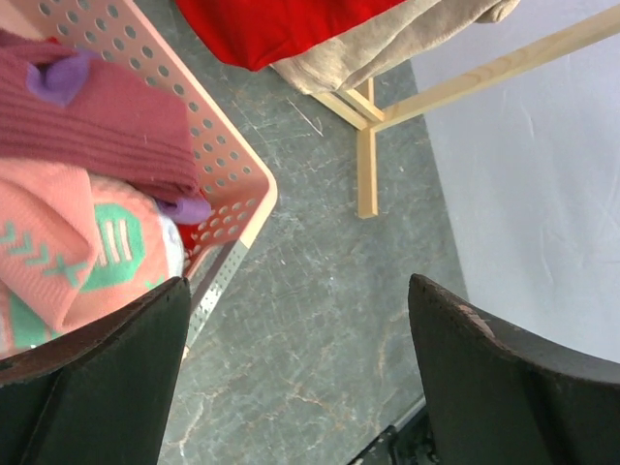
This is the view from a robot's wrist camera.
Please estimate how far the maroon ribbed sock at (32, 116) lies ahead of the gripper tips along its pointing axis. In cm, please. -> 9.8cm
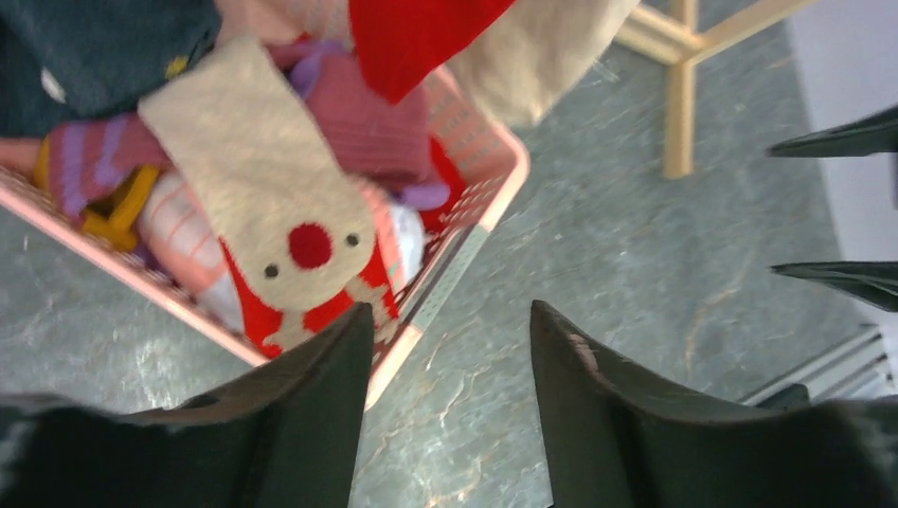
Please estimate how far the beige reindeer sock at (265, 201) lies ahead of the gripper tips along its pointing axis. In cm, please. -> 7.9cm
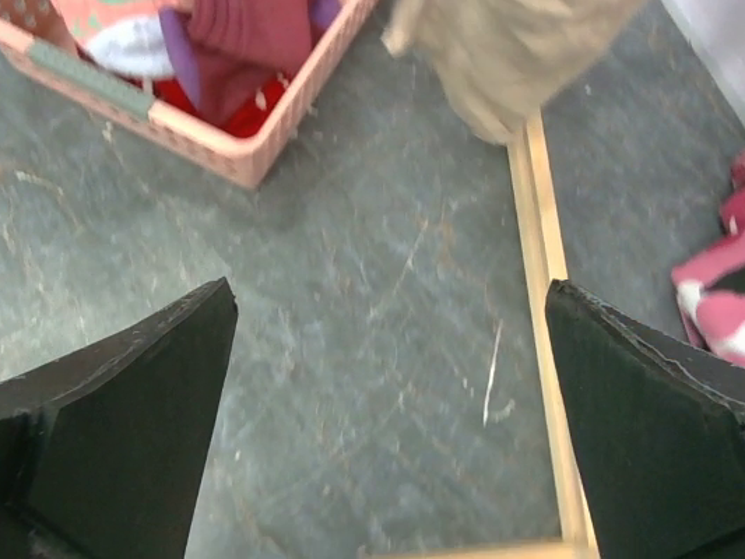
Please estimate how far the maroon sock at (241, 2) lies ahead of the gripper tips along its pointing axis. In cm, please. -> 26.8cm
